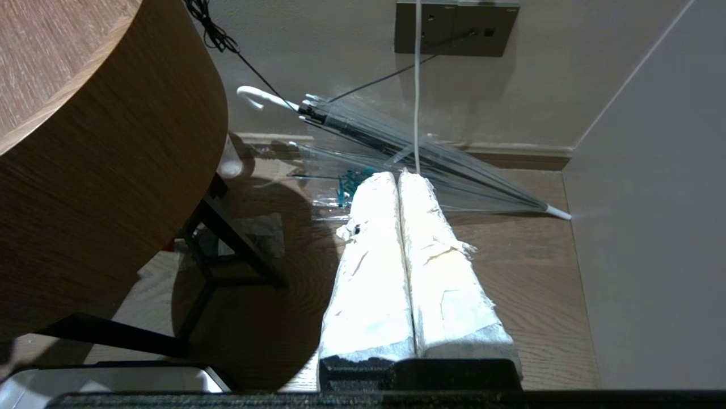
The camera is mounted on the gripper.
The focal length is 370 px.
Q1. please estimate depth for the wooden floor at (539, 272)
1) 1227 mm 2) 2030 mm 3) 742 mm 4) 3356 mm
A1. 3) 742 mm

Q2. Determine whether the spot at (449, 69) is located at a distance greater than 1000 mm from the camera.
1) Yes 2) No
A2. 2) No

Q3. Give me the depth of the spot at (223, 258).
1) 1497 mm 2) 757 mm 3) 383 mm
A3. 2) 757 mm

Q4. For my depth test, please say which of the spot at (37, 36) and the spot at (203, 158) is the farther object.
1) the spot at (203, 158) 2) the spot at (37, 36)
A4. 1) the spot at (203, 158)

Q5. How far from the camera would you say the spot at (353, 349) is?
1) 226 mm 2) 71 mm 3) 127 mm 4) 40 mm
A5. 2) 71 mm

